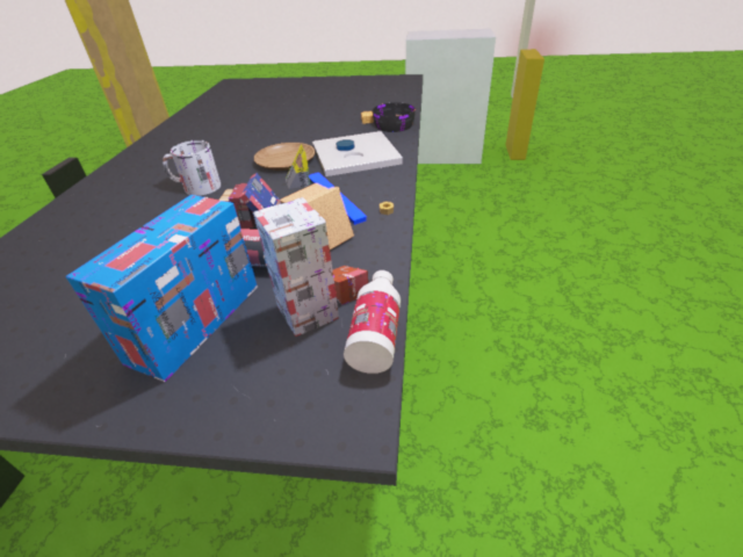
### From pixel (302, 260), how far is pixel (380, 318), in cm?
12.0 centimetres

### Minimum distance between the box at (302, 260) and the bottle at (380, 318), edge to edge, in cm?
2.8 centimetres

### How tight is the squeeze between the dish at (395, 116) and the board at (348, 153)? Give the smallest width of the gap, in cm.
3.7 centimetres

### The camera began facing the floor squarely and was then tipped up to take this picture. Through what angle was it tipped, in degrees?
51 degrees

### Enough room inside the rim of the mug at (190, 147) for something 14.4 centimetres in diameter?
no

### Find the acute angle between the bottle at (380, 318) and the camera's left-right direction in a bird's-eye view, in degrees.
82 degrees

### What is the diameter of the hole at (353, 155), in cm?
4.9 centimetres

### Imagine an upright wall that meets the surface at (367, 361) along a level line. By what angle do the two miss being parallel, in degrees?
0 degrees

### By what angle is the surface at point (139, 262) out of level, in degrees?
1 degree

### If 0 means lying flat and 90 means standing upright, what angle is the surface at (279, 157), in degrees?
2 degrees

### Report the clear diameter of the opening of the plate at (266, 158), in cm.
14.1 centimetres

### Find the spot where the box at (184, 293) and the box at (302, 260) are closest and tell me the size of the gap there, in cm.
5.7 centimetres

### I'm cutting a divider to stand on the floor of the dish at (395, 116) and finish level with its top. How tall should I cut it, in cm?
4.3 centimetres

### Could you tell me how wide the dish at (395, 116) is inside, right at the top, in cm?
11.8 centimetres

